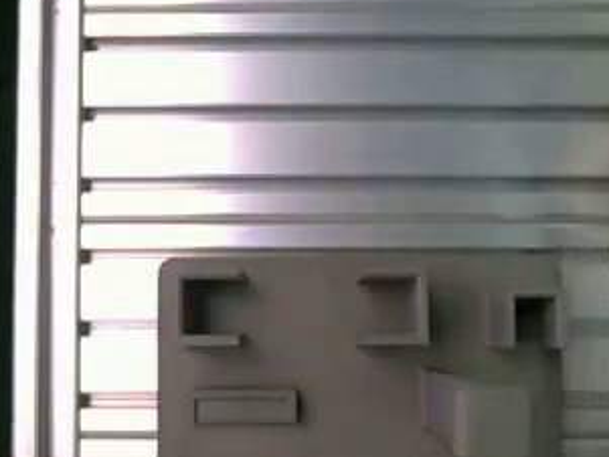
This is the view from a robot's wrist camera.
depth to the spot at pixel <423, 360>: 0.43 metres.
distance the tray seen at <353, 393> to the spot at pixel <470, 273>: 0.09 metres.
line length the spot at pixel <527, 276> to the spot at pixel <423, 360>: 0.07 metres.
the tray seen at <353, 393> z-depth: 0.43 metres.
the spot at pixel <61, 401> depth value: 0.43 metres.
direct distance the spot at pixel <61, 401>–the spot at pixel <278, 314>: 0.13 metres.
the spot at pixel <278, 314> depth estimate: 0.44 metres.
